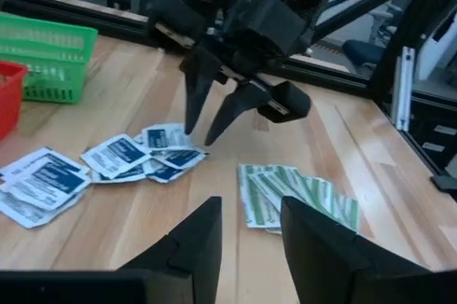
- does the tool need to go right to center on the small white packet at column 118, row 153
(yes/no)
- no
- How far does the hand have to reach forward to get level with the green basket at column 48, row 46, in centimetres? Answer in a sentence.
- Ignoring sideways offset, the green basket at column 48, row 46 is ahead of the fingertips along the approach axis by 31.1 cm.
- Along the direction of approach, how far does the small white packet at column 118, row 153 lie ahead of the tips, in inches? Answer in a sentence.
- Moving straight along its axis, the tool tip reaches the level of the small white packet at column 118, row 153 after 6.9 in.
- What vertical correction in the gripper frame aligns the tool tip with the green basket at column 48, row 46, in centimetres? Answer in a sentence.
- In the gripper frame, the vertical correction needed to align with the green basket at column 48, row 46 is 6.1 cm up.
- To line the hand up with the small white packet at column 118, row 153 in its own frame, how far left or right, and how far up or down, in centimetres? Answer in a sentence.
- To center the small white packet at column 118, row 153 on the tool axis, the gripper moves 11.2 cm left and 3.7 cm down.
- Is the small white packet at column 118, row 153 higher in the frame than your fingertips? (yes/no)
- Yes.
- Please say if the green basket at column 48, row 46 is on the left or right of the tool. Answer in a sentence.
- To line up with the green basket at column 48, row 46, the gripper must shift left.
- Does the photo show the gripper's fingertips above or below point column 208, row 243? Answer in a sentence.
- The gripper's fingertips appear above point column 208, row 243 in the photo.
